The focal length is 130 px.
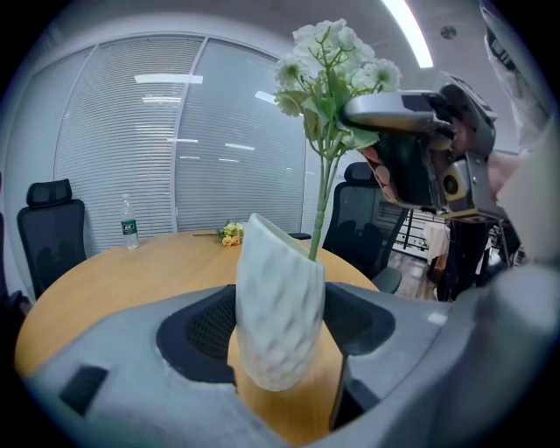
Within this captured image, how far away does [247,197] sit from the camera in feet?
3.221

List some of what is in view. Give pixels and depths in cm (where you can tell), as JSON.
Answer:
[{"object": "round wooden counter", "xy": [131, 281]}, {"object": "white flowers", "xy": [337, 57]}, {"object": "white dimpled vase", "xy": [278, 306], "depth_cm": 6.4}, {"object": "thin green stem", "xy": [319, 206]}, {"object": "bottle", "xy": [129, 230]}]

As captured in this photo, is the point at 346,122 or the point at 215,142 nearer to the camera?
the point at 346,122

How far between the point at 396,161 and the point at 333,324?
146mm

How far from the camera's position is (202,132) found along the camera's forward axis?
0.714 meters

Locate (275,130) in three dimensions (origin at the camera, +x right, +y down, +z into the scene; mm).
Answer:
(-46, -780, 992)

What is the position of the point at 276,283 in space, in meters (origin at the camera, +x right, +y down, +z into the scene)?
(-0.002, 0.031, 0.064)

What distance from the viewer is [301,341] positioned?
0.214 ft

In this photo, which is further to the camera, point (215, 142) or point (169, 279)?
point (215, 142)

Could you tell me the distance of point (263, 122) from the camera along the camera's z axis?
925 millimetres

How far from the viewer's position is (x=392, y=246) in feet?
1.730

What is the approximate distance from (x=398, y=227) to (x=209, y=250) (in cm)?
84.9

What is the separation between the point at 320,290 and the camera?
7.3cm

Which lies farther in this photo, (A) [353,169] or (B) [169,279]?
(A) [353,169]

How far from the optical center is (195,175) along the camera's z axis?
2.487 feet

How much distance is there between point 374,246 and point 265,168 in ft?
3.053

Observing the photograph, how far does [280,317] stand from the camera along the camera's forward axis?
6.4cm

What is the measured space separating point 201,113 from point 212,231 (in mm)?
819
